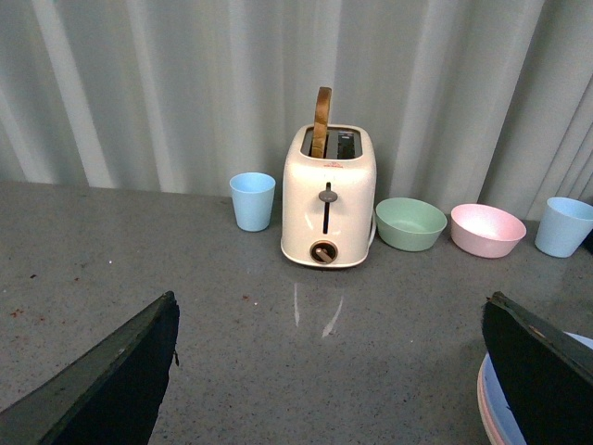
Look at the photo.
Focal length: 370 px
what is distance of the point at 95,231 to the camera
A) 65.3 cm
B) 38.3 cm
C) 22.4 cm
A) 65.3 cm
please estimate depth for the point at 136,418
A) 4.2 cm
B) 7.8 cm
B) 7.8 cm
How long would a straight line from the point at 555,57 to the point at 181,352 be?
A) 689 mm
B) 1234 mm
A) 689 mm
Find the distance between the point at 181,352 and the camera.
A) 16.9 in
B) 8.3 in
A) 16.9 in
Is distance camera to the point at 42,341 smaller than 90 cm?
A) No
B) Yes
B) Yes
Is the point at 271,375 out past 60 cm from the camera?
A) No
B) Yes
A) No
